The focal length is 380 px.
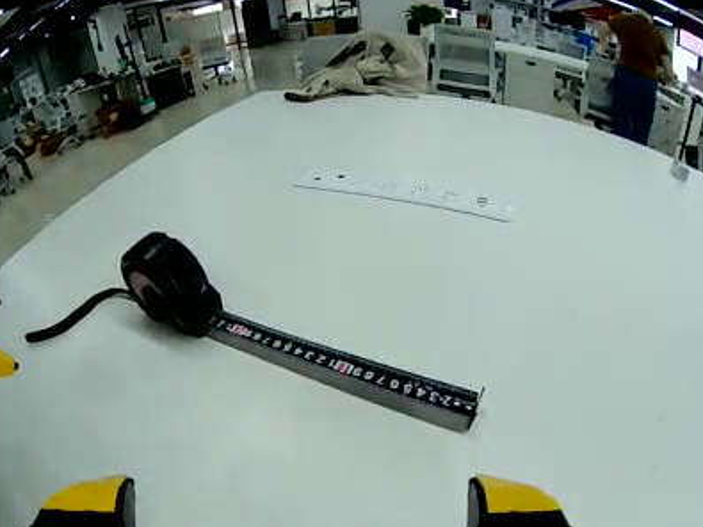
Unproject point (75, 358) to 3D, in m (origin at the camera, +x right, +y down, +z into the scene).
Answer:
(-0.275, 0.090, 0.294)

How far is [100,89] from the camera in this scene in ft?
12.90

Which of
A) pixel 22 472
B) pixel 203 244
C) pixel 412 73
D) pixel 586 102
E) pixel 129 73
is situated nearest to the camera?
pixel 22 472

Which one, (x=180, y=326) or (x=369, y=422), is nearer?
(x=369, y=422)

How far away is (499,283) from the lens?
0.35 metres

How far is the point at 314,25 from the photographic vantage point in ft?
17.89

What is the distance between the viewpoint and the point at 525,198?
1.601 ft

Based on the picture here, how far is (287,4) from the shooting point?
5.38 m

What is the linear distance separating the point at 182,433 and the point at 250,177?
42.2 cm

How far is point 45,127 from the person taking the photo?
3697 millimetres

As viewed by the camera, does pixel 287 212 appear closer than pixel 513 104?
Yes

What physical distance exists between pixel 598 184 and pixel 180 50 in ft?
20.53

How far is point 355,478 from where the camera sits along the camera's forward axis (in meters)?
0.21

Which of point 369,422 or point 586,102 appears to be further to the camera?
point 586,102

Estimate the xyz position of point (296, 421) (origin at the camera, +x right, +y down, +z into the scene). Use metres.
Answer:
(-0.038, 0.112, 0.249)

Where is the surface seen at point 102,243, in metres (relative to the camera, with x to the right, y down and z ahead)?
(-0.358, -0.039, 0.461)

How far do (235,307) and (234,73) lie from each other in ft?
19.85

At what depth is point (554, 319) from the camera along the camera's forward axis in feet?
1.04

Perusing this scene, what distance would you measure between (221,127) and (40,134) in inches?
201.37

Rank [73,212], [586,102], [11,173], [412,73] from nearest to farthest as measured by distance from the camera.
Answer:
[73,212], [412,73], [586,102], [11,173]

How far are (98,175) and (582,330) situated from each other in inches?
141.63

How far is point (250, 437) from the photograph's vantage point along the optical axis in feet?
0.79

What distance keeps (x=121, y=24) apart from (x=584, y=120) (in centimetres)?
622.9
